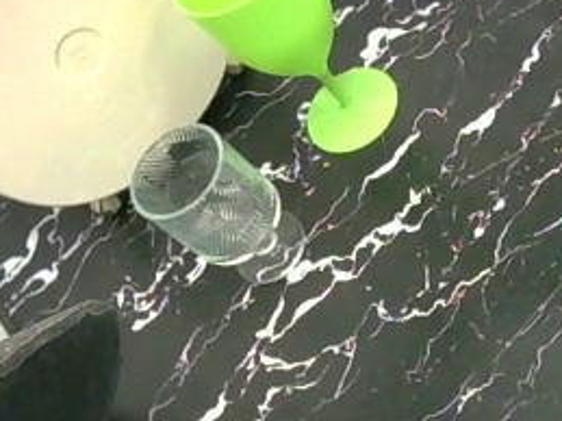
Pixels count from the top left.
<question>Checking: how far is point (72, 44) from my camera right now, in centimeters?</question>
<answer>From the viewpoint of this photo, point (72, 44) is 60.2 centimeters away.</answer>
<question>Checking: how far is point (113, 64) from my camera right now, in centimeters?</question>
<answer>From the viewpoint of this photo, point (113, 64) is 62.7 centimeters away.</answer>
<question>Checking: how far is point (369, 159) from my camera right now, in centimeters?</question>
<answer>From the viewpoint of this photo, point (369, 159) is 61.1 centimeters away.</answer>
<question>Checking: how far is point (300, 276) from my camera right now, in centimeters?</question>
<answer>From the viewpoint of this photo, point (300, 276) is 59.4 centimeters away.</answer>
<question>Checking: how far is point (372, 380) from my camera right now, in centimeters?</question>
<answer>From the viewpoint of this photo, point (372, 380) is 52.8 centimeters away.</answer>
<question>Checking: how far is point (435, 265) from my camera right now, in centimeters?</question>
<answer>From the viewpoint of this photo, point (435, 265) is 54.3 centimeters away.</answer>
